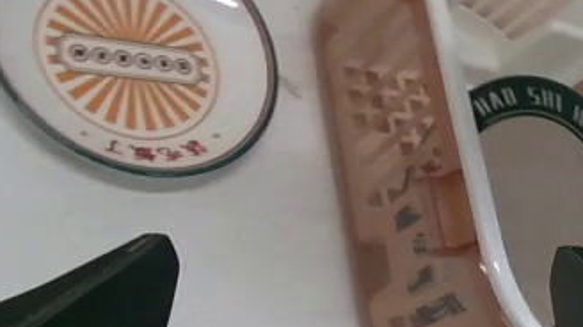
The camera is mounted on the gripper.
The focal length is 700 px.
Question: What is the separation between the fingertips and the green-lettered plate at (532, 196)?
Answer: 13.0in

